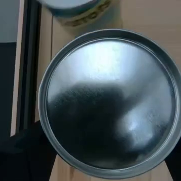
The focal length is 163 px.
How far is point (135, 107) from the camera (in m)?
0.076
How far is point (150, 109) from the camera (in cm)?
7.6
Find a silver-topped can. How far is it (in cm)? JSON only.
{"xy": [113, 101], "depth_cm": 7.7}
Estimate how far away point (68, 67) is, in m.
0.080
